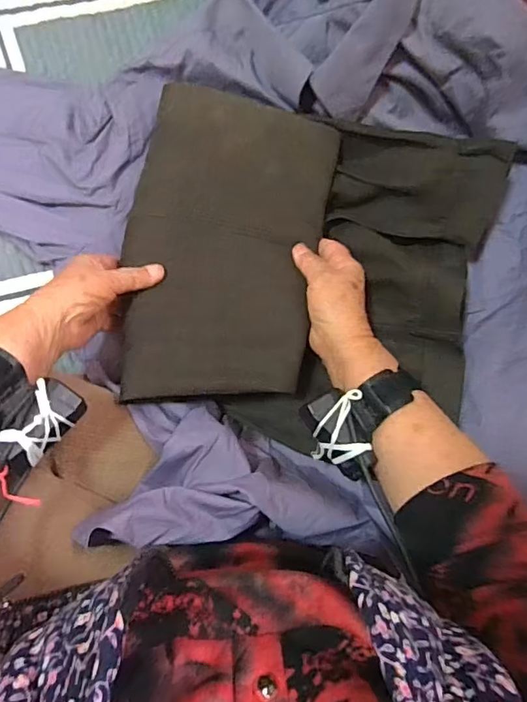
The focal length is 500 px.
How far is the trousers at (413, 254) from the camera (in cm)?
49.2
